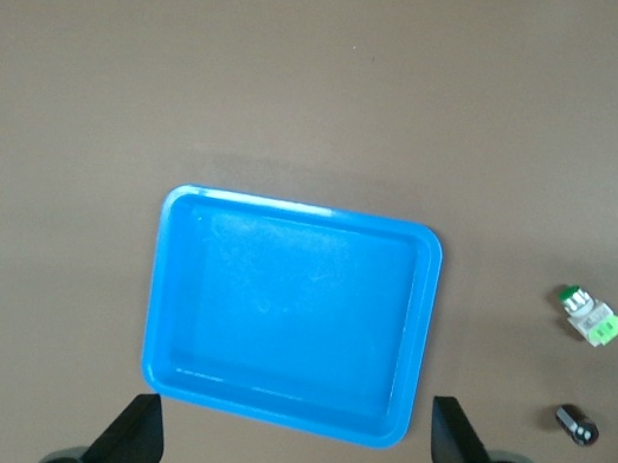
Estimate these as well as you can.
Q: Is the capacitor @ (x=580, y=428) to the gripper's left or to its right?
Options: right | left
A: right
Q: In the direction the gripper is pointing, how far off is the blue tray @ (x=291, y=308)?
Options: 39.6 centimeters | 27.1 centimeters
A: 39.6 centimeters
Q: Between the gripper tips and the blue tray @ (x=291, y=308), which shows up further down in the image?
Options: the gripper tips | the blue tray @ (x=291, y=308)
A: the gripper tips
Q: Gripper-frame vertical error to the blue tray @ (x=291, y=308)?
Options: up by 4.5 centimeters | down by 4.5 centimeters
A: down by 4.5 centimeters
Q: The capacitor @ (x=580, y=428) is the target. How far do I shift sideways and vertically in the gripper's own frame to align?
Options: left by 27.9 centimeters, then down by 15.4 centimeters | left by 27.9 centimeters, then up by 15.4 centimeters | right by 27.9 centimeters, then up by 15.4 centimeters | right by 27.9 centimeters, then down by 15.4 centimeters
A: right by 27.9 centimeters, then down by 15.4 centimeters
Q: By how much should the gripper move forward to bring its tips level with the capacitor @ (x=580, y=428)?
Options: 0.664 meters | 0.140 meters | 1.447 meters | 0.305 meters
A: 0.305 meters
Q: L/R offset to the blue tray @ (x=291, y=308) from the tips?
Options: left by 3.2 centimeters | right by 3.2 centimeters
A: left by 3.2 centimeters
